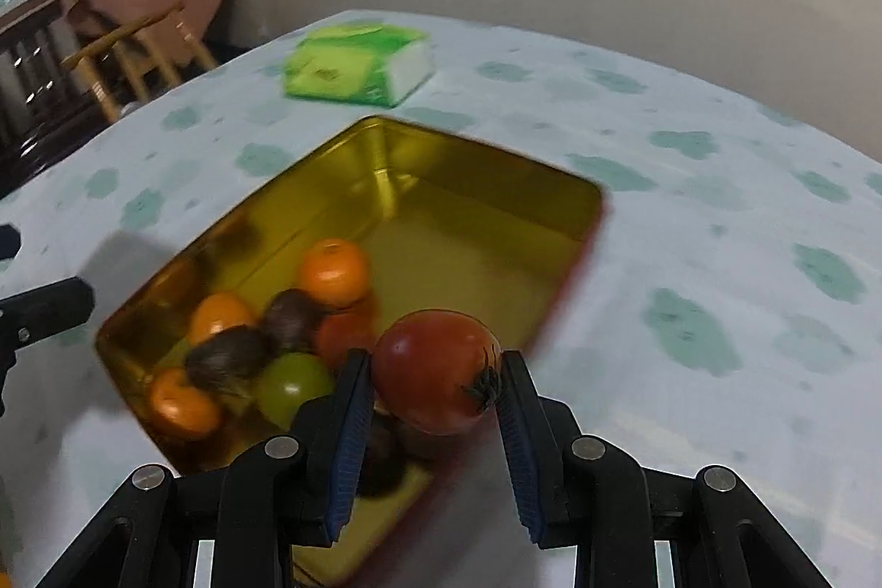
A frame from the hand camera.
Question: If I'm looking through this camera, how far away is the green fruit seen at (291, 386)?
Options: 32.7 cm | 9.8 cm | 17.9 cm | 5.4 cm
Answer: 17.9 cm

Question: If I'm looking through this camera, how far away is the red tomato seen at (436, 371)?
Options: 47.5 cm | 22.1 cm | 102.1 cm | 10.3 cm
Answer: 10.3 cm

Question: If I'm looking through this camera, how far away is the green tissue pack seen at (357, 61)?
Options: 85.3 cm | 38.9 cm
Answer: 38.9 cm

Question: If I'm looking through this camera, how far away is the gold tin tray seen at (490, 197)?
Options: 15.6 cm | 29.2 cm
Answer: 29.2 cm

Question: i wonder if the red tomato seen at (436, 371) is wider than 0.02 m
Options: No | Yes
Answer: Yes

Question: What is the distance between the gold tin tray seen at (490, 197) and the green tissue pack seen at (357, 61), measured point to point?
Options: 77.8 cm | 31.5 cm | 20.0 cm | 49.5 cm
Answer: 20.0 cm

